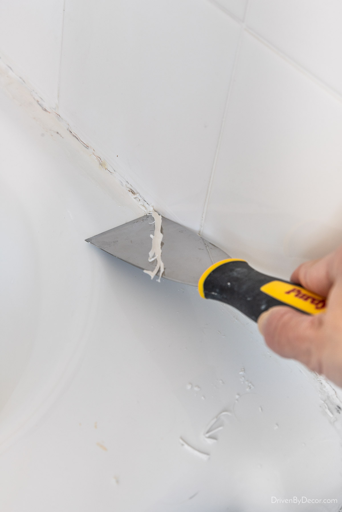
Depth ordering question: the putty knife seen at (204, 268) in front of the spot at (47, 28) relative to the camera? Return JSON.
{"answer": true}
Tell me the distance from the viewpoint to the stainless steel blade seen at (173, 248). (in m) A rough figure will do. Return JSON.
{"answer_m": 0.31}
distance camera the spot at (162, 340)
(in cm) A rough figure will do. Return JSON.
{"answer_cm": 28}
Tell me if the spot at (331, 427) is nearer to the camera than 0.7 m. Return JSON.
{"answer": true}
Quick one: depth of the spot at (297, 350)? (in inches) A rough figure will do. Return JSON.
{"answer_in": 8}
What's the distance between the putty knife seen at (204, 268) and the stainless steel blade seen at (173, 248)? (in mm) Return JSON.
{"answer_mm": 31}
